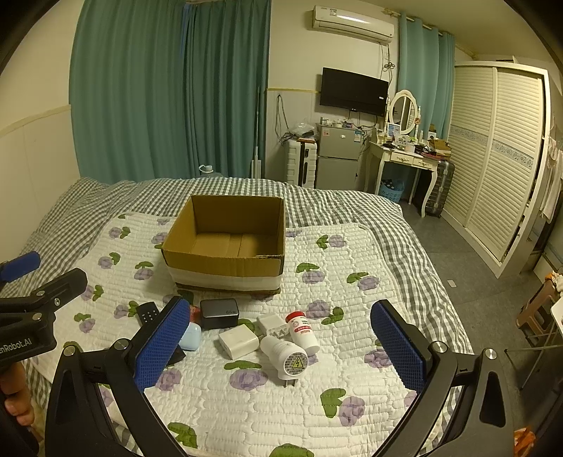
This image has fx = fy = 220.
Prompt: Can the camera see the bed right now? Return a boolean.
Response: True

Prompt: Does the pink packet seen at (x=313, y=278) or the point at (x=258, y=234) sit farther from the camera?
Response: No pink packet in this image

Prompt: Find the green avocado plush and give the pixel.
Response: Green avocado plush not visible

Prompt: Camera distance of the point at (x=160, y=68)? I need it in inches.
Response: 49.9 inches

